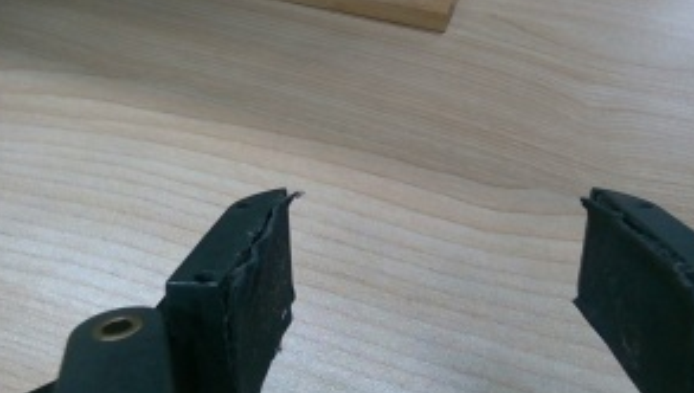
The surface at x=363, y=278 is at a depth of 147 millimeters.
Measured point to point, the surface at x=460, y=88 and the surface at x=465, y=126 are 21 millimeters apart.
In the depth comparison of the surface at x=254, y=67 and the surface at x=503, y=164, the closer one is the surface at x=503, y=164.
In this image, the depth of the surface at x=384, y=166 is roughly 173 millimeters.
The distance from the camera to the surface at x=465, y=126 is 182 millimeters.
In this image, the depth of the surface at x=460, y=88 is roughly 195 millimeters.
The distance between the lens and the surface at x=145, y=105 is 197 millimeters.
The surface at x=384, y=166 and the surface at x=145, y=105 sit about 93 millimeters from each other.
